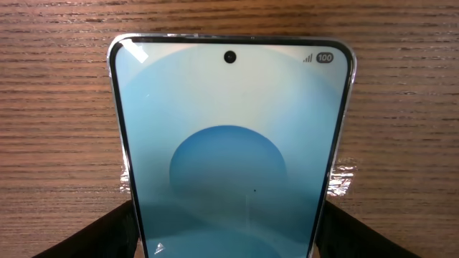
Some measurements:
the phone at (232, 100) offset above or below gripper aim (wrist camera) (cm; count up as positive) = 5.0
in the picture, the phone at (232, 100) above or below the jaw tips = above
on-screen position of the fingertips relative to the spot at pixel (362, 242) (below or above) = above
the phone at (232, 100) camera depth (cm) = 6.9
